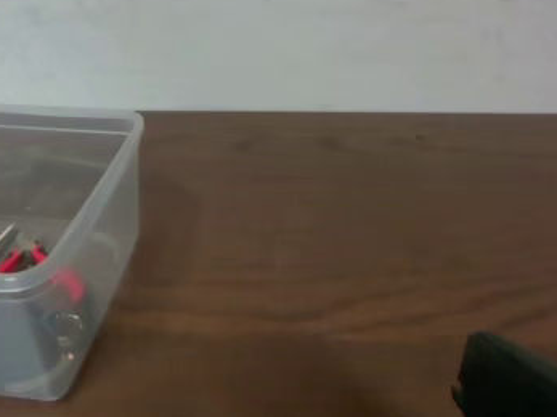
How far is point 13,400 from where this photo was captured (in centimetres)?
27.0

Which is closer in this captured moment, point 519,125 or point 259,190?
point 259,190

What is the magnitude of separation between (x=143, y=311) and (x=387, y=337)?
153mm

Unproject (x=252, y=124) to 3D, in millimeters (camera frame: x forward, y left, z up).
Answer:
(582, 30, 95)

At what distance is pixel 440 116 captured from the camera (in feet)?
2.04

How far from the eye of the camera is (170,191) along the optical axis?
456 millimetres

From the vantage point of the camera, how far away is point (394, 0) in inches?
21.73

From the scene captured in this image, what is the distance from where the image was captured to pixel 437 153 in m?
0.54

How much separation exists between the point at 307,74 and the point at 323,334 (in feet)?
1.14

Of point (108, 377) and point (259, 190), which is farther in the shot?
point (259, 190)

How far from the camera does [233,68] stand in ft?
1.91

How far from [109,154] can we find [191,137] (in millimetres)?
185

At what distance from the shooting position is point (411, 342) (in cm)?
33.1

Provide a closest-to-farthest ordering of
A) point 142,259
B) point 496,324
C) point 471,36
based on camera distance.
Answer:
1. point 496,324
2. point 142,259
3. point 471,36

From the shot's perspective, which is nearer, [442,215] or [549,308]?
[549,308]

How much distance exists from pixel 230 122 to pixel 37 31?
0.24 metres

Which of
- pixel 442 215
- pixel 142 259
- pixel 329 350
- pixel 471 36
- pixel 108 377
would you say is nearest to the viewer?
pixel 108 377

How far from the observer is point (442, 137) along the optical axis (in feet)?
1.88

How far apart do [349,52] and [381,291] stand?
0.31m

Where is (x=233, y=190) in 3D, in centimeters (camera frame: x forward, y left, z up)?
(46.5, 4.2, 1.7)

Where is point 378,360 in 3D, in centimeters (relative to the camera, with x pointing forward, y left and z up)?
(31.7, -5.6, -8.8)

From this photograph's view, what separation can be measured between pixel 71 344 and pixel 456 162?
0.40 metres

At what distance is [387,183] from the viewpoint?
1.598ft
